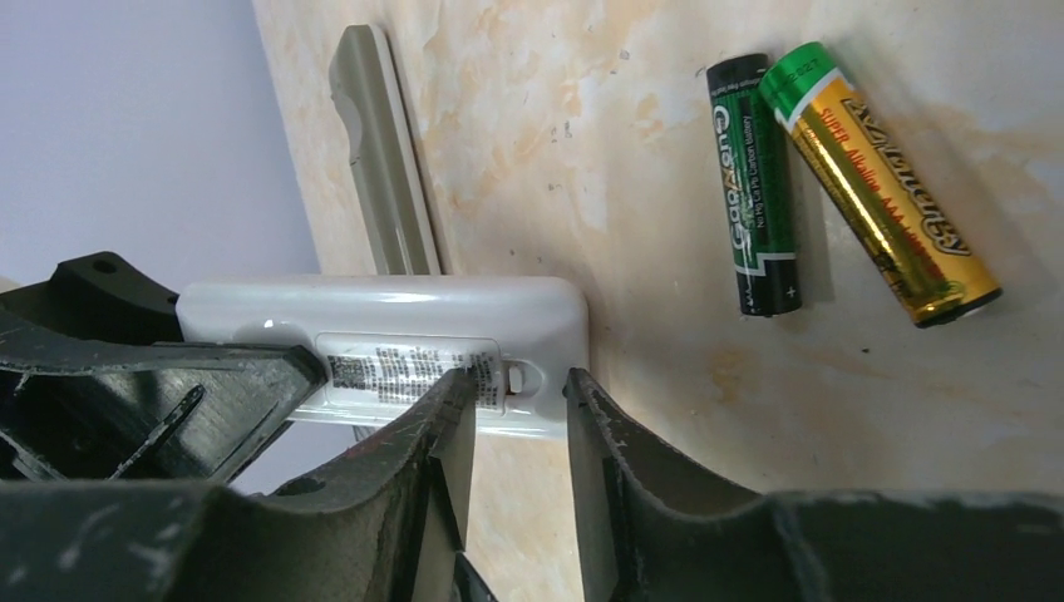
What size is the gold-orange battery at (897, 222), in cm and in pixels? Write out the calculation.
Physical size ≈ 4.2 cm
Edges: (780, 60), (964, 314)
Size in pixels = sqrt((964 - 780)^2 + (314 - 60)^2) = 314 px
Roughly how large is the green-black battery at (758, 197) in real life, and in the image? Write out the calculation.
Physical size ≈ 4.2 cm
Edges: (738, 57), (775, 314)
Size in pixels = sqrt((775 - 738)^2 + (314 - 57)^2) = 260 px
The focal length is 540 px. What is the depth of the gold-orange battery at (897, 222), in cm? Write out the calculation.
Distance = focal length * physical size / size in pixels = 540 * 4.2 / 314 = 7.2 cm
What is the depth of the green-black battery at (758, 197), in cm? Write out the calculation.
Distance = focal length * physical size / size in pixels = 540 * 4.2 / 260 = 8.7 cm
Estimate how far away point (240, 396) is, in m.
0.160
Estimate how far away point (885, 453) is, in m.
0.089
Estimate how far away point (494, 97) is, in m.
0.171
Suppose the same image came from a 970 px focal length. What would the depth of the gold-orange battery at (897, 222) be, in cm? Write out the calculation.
Distance = focal length * physical size / size in pixels = 970 * 4.2 / 314 = 13.0 cm
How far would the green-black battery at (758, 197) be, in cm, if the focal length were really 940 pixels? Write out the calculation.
Distance = focal length * physical size / size in pixels = 940 * 4.2 / 260 = 15.2 cm
